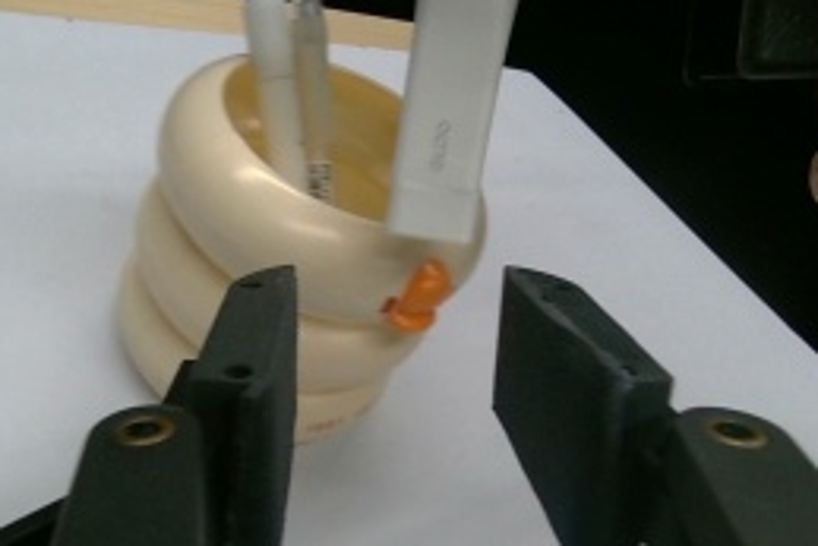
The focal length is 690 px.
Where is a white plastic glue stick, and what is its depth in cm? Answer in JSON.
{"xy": [440, 124], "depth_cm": 15.2}
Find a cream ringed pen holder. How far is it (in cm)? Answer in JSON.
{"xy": [225, 222], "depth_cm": 17.5}
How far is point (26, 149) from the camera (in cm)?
28.6
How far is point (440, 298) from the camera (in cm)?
18.7
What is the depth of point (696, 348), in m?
0.404
